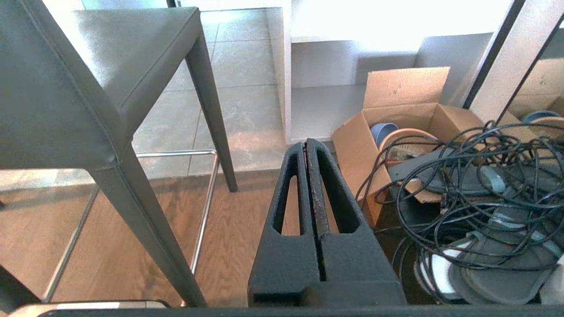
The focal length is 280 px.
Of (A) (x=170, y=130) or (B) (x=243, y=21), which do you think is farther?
(B) (x=243, y=21)

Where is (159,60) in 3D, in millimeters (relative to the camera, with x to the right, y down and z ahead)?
(-175, -139, 393)

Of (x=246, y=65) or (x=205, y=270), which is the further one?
(x=246, y=65)

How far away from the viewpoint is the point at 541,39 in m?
0.623

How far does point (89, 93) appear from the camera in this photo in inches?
9.77

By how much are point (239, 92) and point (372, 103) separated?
729 mm

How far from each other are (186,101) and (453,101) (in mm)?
1095

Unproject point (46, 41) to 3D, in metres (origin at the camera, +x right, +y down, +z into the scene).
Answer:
(-0.179, -0.089, 0.209)

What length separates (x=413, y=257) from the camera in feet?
1.641

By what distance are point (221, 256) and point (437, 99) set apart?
78.7cm

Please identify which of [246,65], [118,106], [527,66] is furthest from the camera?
[246,65]

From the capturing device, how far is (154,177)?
0.988 metres

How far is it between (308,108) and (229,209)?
0.464 m

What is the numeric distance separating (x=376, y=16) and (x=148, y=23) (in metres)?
0.580

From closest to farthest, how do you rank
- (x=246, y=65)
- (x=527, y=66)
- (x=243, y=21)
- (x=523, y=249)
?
1. (x=523, y=249)
2. (x=527, y=66)
3. (x=246, y=65)
4. (x=243, y=21)

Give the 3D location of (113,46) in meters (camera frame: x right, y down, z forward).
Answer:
(-0.258, -0.171, 0.418)

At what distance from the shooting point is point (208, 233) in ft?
2.703

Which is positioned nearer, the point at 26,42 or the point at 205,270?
the point at 26,42

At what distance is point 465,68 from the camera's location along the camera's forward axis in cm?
84.6

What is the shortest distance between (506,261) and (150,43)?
632mm

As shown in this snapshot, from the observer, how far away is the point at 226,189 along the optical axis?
939mm

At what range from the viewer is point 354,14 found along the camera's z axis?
785mm

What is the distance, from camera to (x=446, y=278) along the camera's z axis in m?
0.450
